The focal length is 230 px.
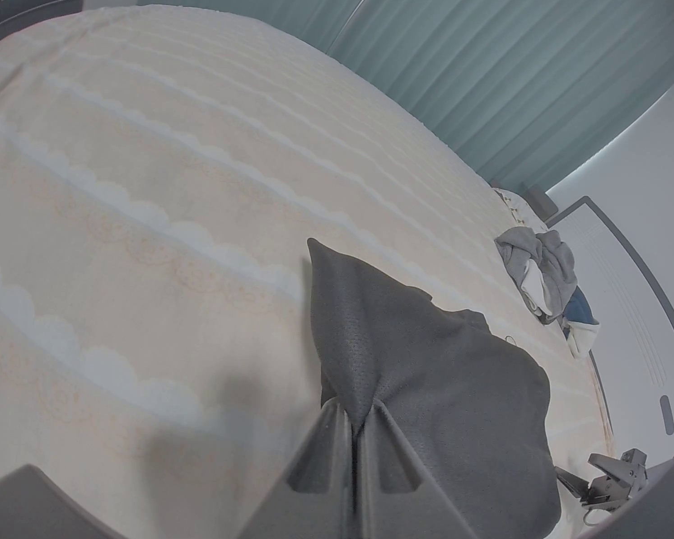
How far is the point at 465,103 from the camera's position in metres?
1.103

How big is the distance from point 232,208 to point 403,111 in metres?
1.042

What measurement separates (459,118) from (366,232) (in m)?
1.498

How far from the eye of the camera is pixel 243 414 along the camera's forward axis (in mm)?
84

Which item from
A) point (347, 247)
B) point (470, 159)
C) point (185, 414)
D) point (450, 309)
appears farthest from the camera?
point (470, 159)

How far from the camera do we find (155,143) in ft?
0.437

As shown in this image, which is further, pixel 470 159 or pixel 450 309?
pixel 470 159

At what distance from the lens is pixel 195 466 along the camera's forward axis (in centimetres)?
6.3

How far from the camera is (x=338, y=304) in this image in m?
0.118

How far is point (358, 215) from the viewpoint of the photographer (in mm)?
210

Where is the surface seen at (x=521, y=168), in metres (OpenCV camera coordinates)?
(1.268, -0.725, 1.277)

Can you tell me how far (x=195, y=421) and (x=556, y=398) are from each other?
50.1cm

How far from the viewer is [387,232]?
22.1 centimetres

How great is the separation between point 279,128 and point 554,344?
2.201 feet

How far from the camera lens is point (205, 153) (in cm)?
15.4

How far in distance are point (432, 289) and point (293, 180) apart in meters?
0.159

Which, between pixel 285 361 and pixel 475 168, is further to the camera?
pixel 475 168

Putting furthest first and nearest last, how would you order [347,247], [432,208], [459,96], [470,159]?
[470,159] → [459,96] → [432,208] → [347,247]

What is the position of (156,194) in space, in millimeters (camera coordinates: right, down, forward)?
(-107, -45, 117)

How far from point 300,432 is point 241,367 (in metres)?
0.039

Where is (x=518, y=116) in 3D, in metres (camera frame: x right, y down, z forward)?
(1.085, -0.957, 1.043)

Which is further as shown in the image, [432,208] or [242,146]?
[432,208]

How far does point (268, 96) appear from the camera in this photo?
0.840 ft
